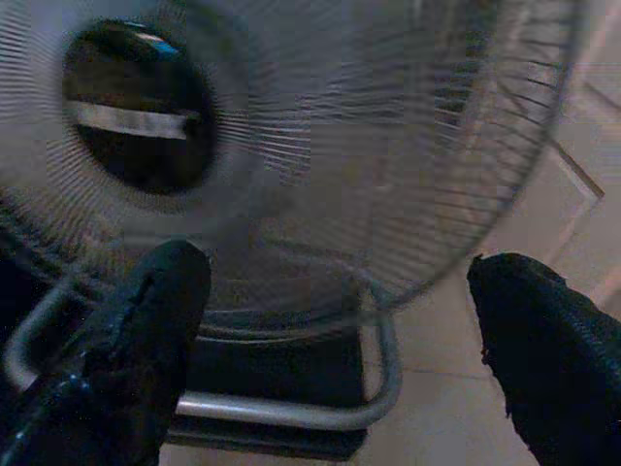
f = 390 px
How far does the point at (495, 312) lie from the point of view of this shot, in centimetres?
8.9 centimetres
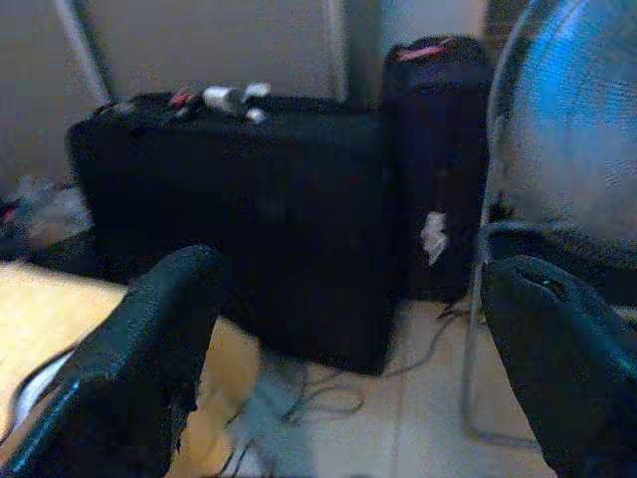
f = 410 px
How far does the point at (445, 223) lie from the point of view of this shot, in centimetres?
98.8 centimetres
